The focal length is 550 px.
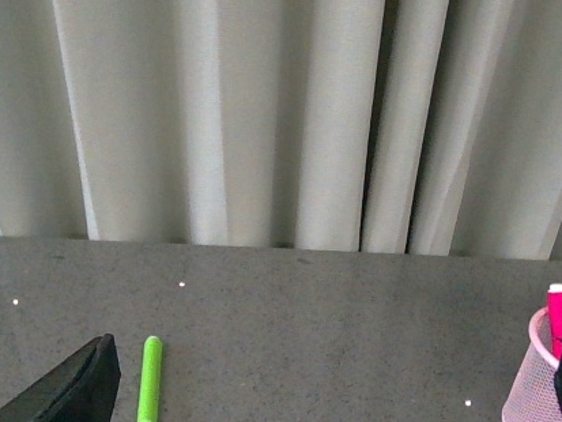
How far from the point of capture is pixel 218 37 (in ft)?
1.77

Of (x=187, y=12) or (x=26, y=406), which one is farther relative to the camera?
(x=187, y=12)

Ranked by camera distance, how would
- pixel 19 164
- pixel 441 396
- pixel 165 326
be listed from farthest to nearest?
pixel 19 164
pixel 165 326
pixel 441 396

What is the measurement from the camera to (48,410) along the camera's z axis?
75mm

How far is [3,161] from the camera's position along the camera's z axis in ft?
2.03

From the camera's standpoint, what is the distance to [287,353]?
19.63 inches

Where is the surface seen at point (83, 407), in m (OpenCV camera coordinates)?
(-0.031, 0.031, 0.083)

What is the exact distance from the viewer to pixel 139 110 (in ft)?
2.00

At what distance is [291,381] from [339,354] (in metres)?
0.06

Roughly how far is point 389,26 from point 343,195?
0.609 feet

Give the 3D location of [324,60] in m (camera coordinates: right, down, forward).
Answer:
(0.044, -0.151, 0.558)

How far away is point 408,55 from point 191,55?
222mm

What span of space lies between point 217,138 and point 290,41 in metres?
0.13

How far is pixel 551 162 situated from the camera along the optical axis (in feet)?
2.01

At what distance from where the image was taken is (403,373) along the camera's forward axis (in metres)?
0.48

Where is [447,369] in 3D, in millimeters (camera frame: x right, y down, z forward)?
(153, 146, 489)

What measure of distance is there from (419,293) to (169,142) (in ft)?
1.10

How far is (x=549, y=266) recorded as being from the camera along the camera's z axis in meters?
0.66

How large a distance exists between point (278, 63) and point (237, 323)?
0.890 ft

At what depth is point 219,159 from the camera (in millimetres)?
606

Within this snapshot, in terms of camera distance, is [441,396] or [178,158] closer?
[441,396]

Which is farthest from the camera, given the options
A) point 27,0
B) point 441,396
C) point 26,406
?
point 27,0

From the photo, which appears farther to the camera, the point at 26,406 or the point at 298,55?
the point at 298,55
